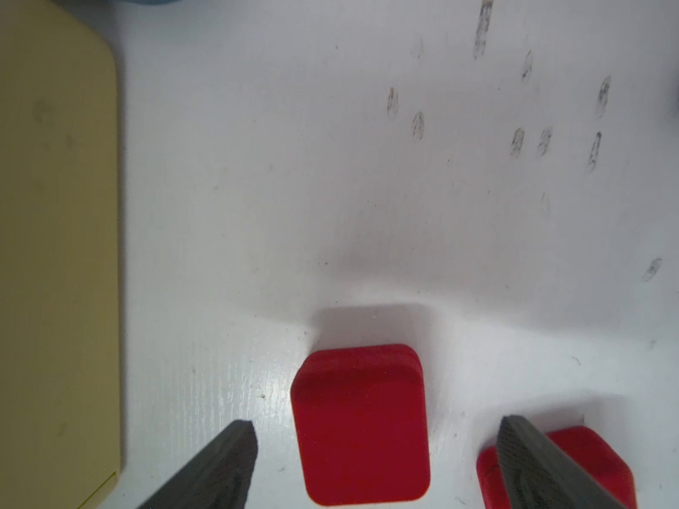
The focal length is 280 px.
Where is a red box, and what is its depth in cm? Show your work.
Location: (360, 423)
Edge pixels: (295, 430), (426, 420)
Size in pixels = sqrt((426 - 295)^2 + (430 - 420)^2) = 131 px
Physical size: about 5.2 cm
Depth = focal length * physical size / size in pixels = 280 * 5.2 / 131 = 11.1 cm
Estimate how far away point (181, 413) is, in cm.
14.2
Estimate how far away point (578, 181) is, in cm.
11.6
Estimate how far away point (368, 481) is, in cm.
11.8
